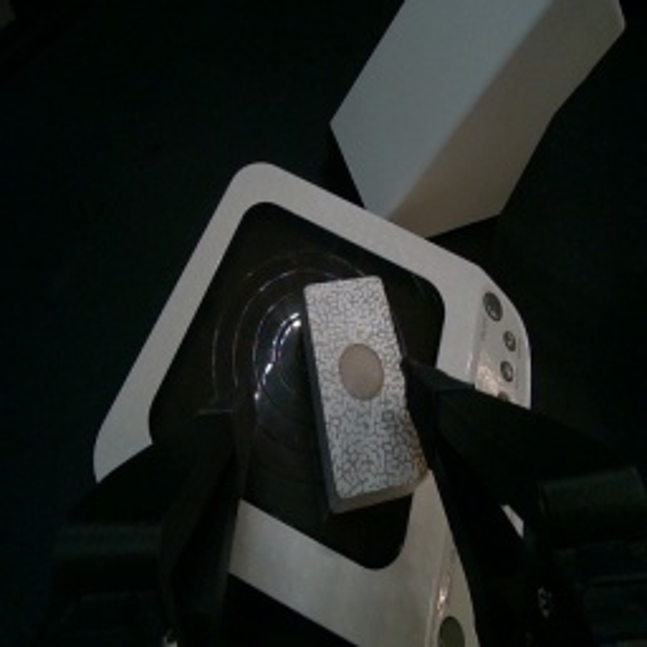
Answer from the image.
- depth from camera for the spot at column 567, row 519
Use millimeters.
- 72 mm
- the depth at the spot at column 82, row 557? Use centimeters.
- 6.8 cm
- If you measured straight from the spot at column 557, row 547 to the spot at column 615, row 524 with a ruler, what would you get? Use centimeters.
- 1.1 cm
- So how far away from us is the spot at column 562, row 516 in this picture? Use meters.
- 0.072 m
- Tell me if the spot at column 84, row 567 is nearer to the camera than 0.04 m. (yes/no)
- No
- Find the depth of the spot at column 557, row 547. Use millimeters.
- 72 mm
